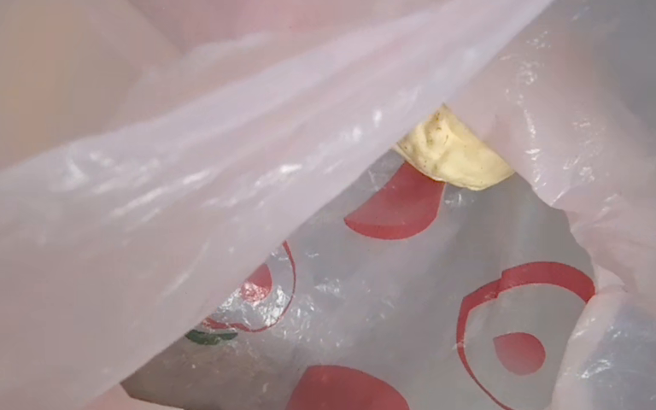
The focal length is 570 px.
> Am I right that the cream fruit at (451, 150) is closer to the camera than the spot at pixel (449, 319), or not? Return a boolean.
true
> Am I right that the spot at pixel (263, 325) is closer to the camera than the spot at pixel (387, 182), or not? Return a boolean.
true
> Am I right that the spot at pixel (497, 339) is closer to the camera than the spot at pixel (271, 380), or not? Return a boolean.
false
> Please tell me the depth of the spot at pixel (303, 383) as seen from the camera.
Estimated at 24.5 cm.
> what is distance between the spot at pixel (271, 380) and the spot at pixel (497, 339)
Roughly 12.6 cm.
